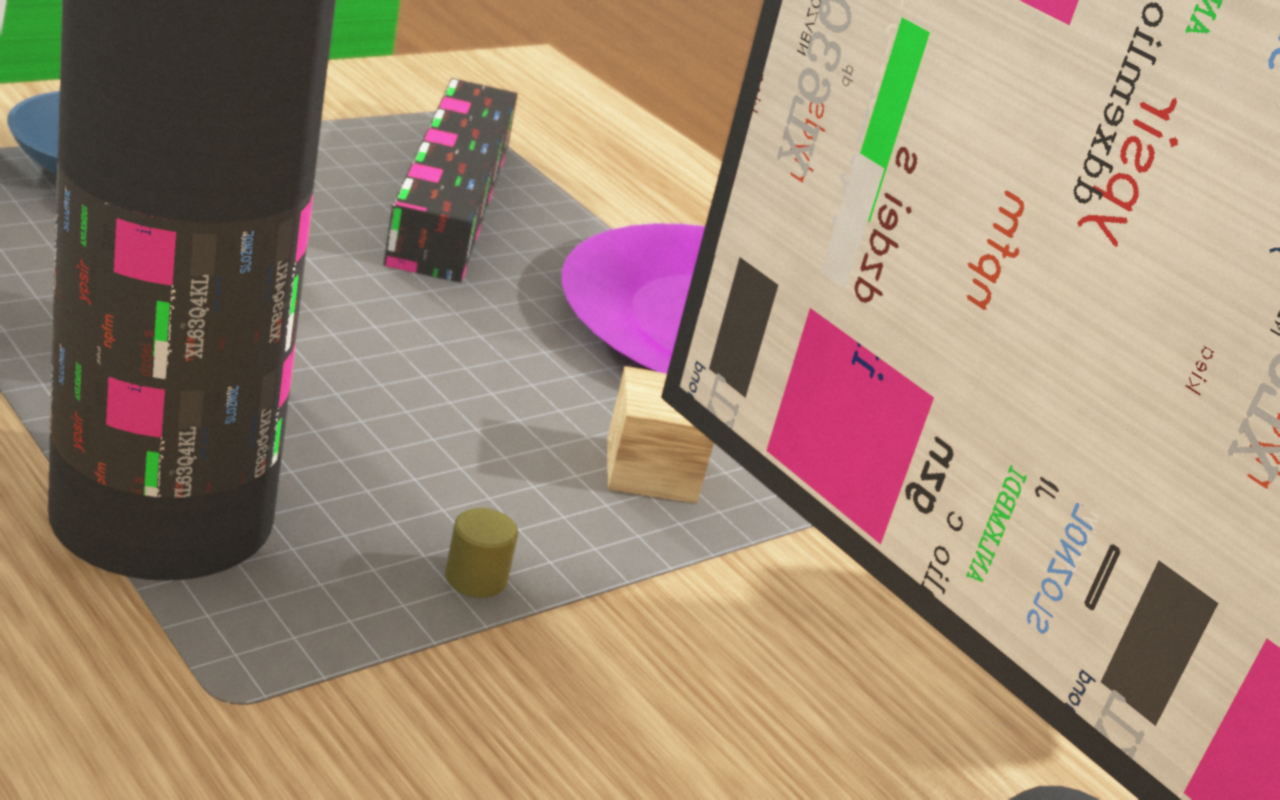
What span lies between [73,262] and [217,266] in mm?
52

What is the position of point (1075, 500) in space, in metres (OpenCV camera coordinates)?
(0.132, 0.031, 0.496)

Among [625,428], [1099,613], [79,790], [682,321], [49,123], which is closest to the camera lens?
[1099,613]

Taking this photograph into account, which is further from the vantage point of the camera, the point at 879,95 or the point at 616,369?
the point at 616,369

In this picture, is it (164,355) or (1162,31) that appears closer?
(1162,31)

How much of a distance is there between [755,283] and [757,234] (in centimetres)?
1.8

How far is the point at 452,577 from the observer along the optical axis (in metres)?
0.656

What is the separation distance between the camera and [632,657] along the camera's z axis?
64.9 centimetres

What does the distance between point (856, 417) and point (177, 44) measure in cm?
25.3

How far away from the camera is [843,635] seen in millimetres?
689

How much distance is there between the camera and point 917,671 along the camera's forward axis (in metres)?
0.679

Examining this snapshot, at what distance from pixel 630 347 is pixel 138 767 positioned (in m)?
0.356

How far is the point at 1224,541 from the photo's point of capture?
18.10 inches

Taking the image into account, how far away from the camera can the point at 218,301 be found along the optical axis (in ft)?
1.861

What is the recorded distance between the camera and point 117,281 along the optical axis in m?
0.559

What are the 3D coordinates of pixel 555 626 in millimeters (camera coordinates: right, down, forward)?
(-34, 91, 655)

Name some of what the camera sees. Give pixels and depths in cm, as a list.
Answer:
- cylinder [481, 552]: 64.4 cm

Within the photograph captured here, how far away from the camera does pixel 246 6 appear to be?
512 mm
